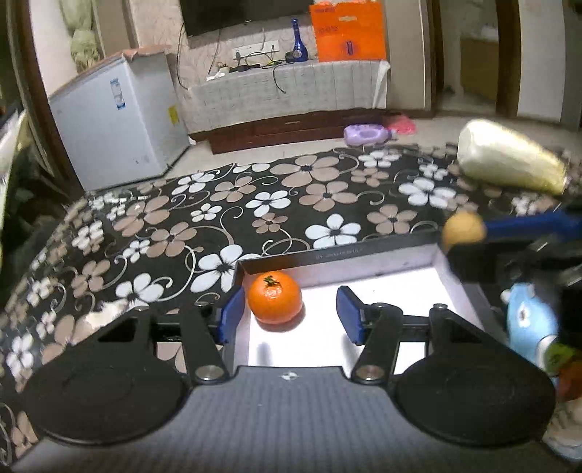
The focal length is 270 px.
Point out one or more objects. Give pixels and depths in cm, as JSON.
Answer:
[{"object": "orange", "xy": [275, 297], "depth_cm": 19.4}]

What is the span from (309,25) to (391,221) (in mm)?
1841

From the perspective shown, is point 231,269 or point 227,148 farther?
point 227,148

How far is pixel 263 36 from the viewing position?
62.90 inches

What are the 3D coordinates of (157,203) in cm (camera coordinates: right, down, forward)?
(-21.8, -4.1, 40.9)

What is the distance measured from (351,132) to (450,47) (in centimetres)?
244.4

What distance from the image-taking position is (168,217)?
1.216 ft

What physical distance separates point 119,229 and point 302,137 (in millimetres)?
1488

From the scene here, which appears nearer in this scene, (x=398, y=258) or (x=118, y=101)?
(x=398, y=258)

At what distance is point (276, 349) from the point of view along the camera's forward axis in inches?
7.61

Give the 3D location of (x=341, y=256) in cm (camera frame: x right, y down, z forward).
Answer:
(4.2, 2.2, 21.7)

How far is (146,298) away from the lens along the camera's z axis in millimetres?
252

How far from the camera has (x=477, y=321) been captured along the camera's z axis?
0.150m

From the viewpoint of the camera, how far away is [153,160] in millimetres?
1565

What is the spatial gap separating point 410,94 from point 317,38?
925mm

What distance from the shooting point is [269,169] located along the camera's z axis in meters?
0.438

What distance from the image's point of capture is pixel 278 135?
1.689 metres

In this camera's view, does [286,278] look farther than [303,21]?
No
